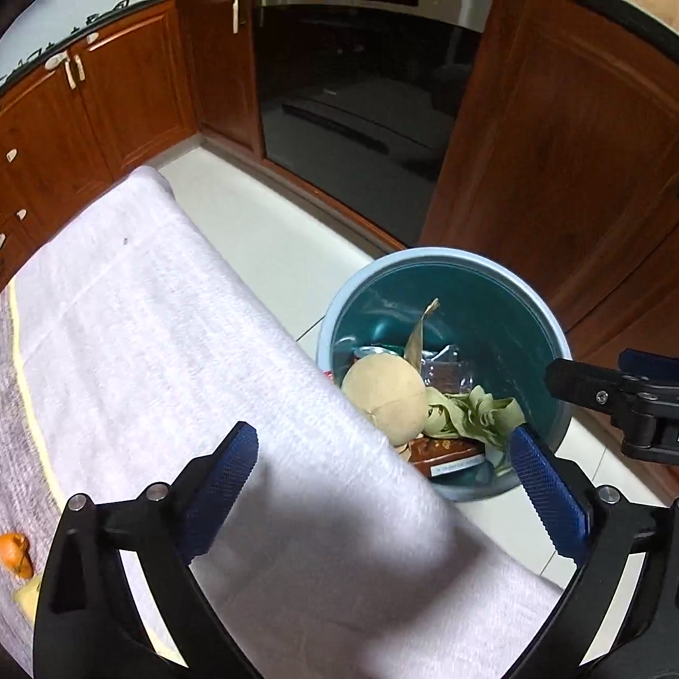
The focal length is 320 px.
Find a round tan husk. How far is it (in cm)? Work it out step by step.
Position in the image: (386, 397)
Edges: (359, 360), (423, 427)
Apparent size = √((423 - 359)² + (427 - 360)²) = 93 px
Actual size ≈ 9.8 cm
Depth = focal length · actual size / apparent size = 320 · 9.8 / 93 = 33.7 cm
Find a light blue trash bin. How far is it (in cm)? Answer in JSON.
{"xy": [542, 308], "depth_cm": 29.7}
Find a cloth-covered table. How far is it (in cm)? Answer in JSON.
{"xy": [130, 324], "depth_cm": 17.7}
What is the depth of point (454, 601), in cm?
12.9
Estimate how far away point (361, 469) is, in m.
0.160
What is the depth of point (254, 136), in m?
0.786
